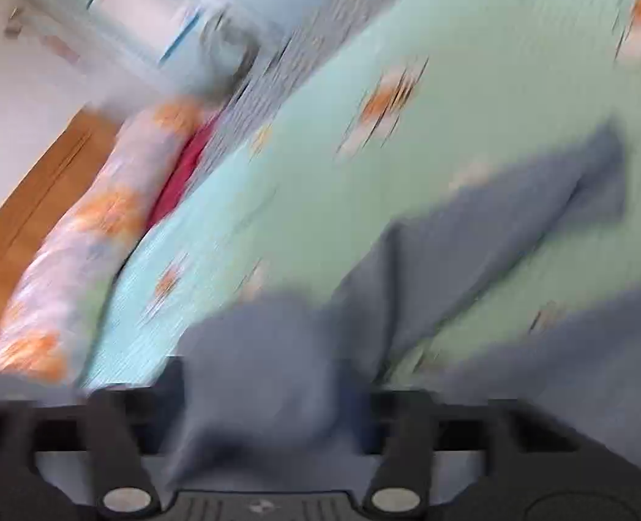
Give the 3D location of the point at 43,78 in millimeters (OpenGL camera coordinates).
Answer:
(-1399, 951, -1904)

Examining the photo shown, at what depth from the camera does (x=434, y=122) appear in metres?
0.443

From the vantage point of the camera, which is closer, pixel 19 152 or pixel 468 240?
pixel 468 240

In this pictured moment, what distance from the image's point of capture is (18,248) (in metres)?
1.338

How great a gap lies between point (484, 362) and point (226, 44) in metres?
2.608

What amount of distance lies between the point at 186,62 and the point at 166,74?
15.9 centimetres

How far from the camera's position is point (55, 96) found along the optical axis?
1.914 meters

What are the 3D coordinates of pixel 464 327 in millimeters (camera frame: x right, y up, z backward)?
(92, -42, -277)

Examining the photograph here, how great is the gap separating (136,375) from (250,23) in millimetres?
2208

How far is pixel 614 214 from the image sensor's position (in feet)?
0.743

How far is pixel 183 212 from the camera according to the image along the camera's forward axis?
1.138 m

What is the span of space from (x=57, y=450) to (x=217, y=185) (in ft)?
3.255

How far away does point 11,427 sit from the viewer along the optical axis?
6.6 cm

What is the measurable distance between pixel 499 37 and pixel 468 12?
0.129 m

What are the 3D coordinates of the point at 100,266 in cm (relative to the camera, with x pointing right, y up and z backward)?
(-57.1, -1.5, -109.6)

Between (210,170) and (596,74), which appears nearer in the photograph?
(596,74)

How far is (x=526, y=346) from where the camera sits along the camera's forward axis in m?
0.211

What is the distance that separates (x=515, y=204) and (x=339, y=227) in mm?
230

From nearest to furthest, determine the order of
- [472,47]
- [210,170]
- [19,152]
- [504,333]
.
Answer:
[504,333], [472,47], [210,170], [19,152]

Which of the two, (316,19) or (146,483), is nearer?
(146,483)

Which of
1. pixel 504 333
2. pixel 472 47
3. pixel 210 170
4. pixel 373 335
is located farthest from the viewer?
pixel 210 170

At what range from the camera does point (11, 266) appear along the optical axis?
50.84 inches

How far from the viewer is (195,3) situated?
2.212 meters
